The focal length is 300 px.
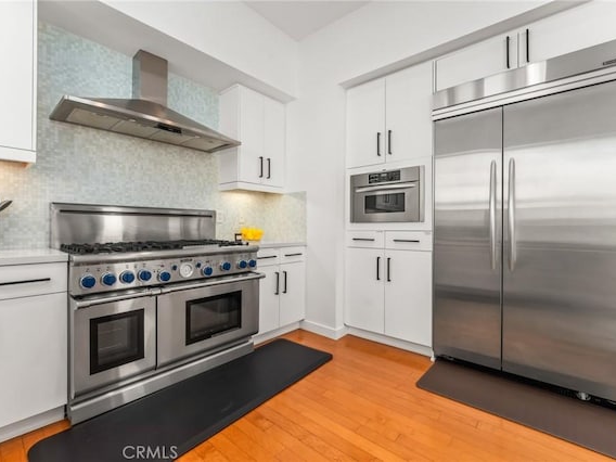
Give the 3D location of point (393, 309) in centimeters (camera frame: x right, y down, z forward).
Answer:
(79, 73, 285)

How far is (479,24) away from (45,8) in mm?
3032

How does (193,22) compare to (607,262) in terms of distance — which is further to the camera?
(193,22)

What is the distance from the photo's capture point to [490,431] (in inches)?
67.7

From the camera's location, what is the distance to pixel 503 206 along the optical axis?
2.25 metres

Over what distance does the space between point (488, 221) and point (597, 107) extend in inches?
35.5

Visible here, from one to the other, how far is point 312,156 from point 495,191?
1.80 m

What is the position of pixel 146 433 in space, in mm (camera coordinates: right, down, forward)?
(-862, 1081, 1603)

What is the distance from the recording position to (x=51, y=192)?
85.3 inches

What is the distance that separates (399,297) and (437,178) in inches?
43.4

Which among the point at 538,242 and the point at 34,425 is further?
the point at 538,242

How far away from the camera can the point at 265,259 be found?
296cm

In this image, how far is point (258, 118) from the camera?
10.8 ft

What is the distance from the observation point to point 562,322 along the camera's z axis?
203cm

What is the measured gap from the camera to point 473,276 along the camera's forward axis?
2.37 metres

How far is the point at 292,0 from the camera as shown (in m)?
2.87

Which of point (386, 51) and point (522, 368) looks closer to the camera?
point (522, 368)

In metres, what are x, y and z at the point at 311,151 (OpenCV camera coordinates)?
(0.04, -0.89, 3.40)

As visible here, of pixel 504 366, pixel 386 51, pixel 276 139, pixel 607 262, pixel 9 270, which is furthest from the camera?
pixel 276 139

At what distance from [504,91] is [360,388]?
7.73 ft

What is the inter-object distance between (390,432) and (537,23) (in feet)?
9.35

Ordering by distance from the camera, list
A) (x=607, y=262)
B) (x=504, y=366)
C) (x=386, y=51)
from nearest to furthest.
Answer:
(x=607, y=262), (x=504, y=366), (x=386, y=51)

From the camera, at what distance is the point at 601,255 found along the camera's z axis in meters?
1.92
